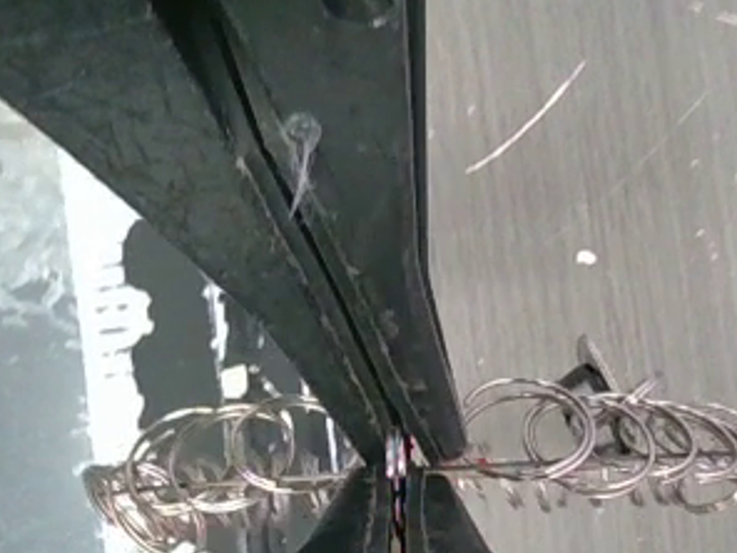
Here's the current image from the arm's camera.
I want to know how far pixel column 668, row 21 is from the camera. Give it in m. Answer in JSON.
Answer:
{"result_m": 0.490}
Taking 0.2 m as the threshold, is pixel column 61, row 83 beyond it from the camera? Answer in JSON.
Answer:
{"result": false}
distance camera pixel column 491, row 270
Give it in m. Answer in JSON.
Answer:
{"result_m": 0.482}
